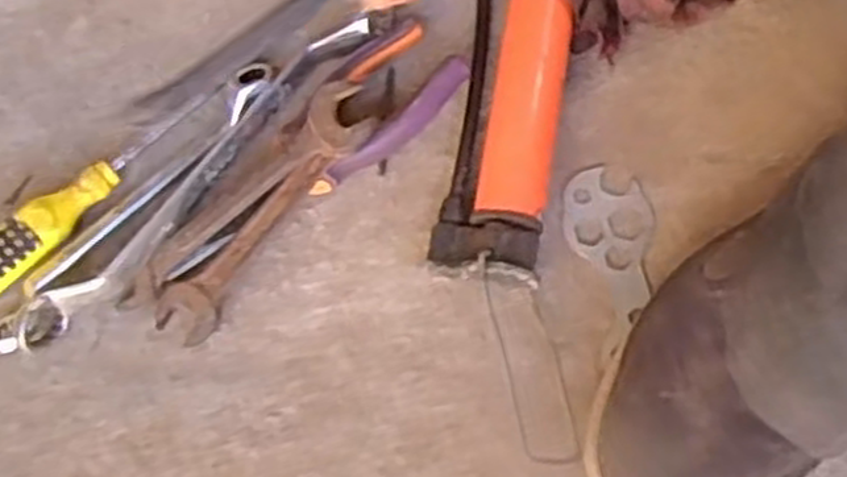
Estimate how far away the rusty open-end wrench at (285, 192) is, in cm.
48.9
